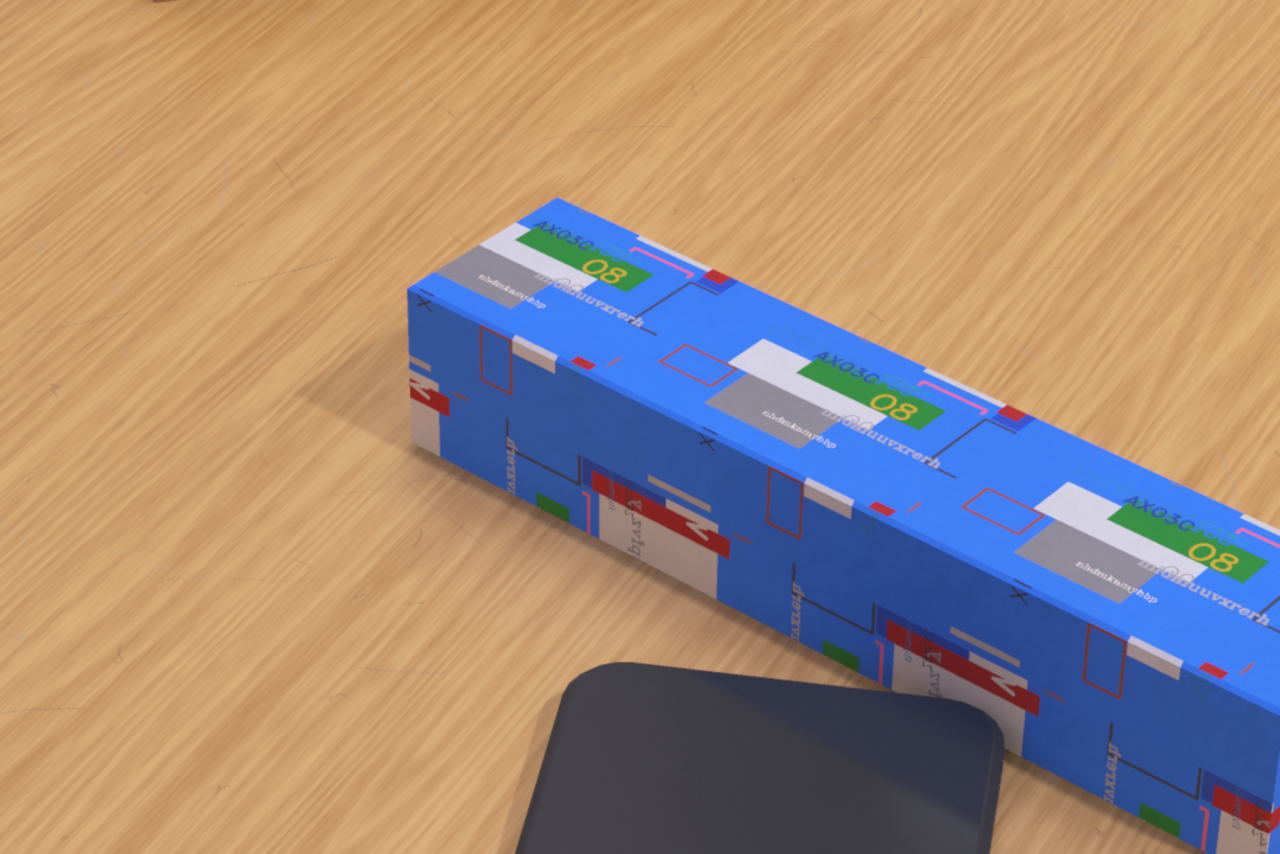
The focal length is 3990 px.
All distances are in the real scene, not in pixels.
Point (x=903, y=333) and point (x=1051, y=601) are 13.8 centimeters apart.
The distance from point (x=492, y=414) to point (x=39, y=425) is 9.1 centimeters.
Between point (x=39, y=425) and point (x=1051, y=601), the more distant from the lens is point (x=39, y=425).
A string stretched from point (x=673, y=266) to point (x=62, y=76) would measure 18.9 centimeters.
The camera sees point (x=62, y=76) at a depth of 86.8 centimeters.
